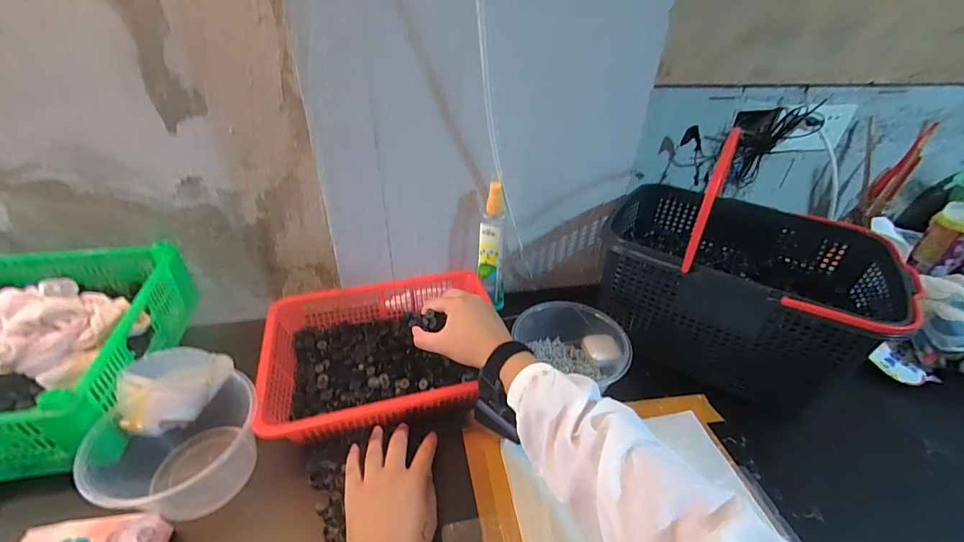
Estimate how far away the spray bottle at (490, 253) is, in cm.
62.6
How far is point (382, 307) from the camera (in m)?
0.52
